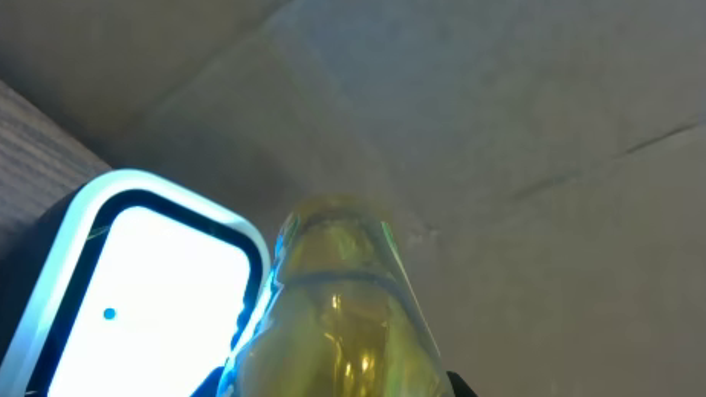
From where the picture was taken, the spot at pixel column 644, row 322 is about 11.9 inches away.
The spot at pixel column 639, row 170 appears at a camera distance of 9.3 inches.
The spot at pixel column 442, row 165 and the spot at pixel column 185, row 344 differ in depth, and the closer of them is the spot at pixel column 185, row 344.
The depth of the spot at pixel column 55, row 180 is 9.5 inches.
